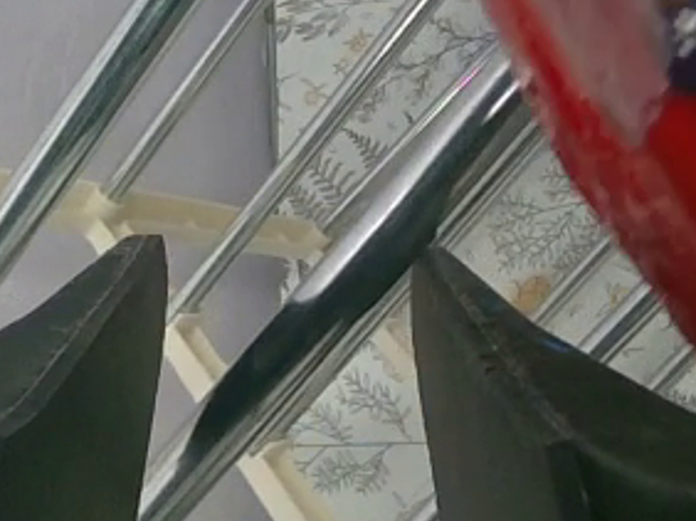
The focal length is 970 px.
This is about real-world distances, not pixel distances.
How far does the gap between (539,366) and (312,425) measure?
0.462m

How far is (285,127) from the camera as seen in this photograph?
569mm

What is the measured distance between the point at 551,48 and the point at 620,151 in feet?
0.037

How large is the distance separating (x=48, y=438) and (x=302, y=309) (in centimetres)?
5.9

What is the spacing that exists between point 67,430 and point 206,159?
0.478 meters

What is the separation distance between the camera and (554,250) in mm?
480

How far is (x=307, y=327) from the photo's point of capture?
137mm

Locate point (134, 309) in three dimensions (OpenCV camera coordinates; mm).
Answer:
(-27, 6, 123)

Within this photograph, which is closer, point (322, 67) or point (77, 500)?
point (77, 500)

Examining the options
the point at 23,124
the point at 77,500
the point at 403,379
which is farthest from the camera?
the point at 403,379

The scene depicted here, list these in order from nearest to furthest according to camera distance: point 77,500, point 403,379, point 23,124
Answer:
point 77,500 → point 23,124 → point 403,379

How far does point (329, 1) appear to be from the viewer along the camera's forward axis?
1.815 ft

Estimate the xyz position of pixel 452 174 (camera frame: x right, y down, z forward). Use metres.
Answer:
(0.013, -0.011, 0.125)

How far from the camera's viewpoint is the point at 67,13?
48.1cm

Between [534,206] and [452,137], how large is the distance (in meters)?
0.370

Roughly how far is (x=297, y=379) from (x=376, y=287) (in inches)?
0.76

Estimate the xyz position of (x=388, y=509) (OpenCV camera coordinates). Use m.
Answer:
(0.020, 0.128, 0.524)

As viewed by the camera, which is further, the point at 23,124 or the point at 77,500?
the point at 23,124

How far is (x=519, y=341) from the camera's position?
4.05 inches

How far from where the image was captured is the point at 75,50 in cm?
48.3

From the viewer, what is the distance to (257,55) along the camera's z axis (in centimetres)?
58.1

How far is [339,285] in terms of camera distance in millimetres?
133

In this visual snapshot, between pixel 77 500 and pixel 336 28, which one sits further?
pixel 336 28
